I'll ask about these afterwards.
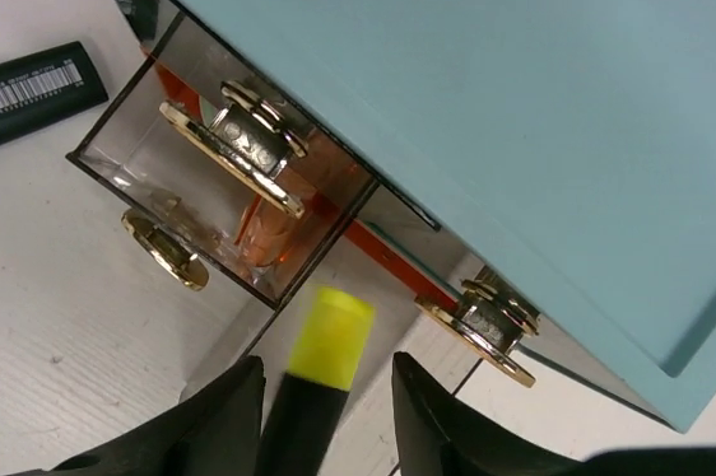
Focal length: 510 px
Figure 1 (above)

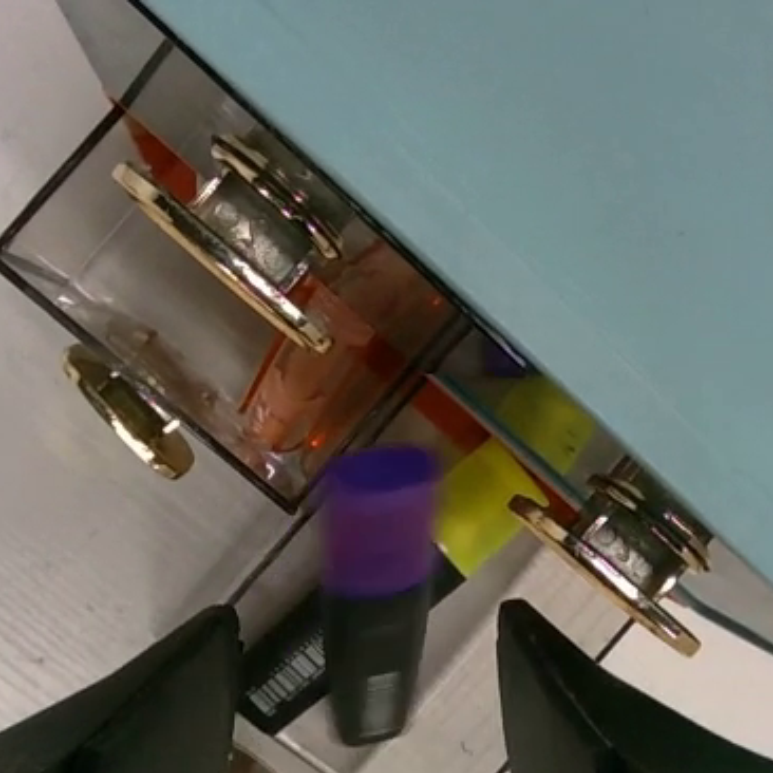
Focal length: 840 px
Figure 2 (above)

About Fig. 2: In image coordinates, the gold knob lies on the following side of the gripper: left.
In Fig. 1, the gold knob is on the left.
